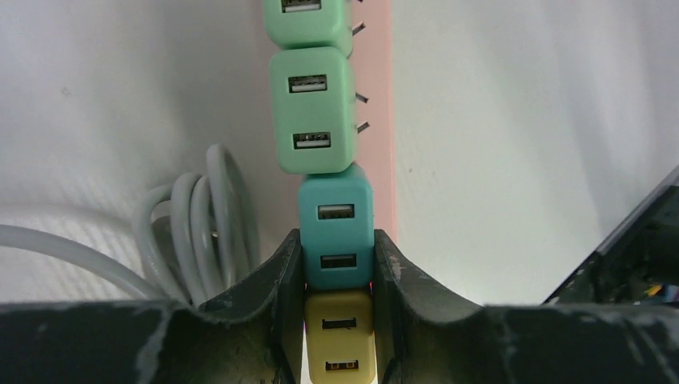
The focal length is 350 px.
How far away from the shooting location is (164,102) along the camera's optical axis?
0.161 m

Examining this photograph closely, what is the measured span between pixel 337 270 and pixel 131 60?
0.132 meters

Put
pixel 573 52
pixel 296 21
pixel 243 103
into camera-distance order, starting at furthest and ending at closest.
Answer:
pixel 573 52
pixel 243 103
pixel 296 21

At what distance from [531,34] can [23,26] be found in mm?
324

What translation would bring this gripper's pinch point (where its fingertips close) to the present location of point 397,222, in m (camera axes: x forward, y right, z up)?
(0.079, 0.036, -0.001)

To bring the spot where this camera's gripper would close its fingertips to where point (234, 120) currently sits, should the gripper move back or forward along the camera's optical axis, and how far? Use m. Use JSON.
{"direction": "forward", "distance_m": 0.027}

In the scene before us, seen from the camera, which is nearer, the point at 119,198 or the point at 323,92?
the point at 323,92

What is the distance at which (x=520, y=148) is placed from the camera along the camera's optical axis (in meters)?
0.284

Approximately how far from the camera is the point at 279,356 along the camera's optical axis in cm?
6.5

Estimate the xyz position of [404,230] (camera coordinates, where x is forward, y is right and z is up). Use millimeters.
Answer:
(232, 40, -25)

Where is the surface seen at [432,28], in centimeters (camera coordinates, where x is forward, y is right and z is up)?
(23.4, 6.0, 11.2)

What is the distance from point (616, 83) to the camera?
0.350m

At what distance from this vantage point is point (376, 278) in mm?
107

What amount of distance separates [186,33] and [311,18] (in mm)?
88

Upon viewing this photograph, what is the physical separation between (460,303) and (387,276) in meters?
0.023

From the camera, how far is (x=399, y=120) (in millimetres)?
225

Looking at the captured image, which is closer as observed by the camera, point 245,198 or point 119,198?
point 119,198

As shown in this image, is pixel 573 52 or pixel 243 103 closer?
pixel 243 103

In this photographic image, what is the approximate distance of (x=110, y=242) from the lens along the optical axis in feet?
0.504

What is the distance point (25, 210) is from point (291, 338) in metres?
0.135

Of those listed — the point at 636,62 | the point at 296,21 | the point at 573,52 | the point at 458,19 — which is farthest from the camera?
the point at 636,62

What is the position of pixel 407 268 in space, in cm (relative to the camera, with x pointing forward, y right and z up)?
(10.0, 1.8, -2.2)

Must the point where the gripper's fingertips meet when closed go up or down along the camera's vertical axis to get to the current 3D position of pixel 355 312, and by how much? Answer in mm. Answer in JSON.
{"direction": "down", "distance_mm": 23}

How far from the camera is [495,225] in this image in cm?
27.5

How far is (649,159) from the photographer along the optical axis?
0.395m

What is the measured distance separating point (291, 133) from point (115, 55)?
0.324 ft

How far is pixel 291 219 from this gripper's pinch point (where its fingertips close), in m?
0.053
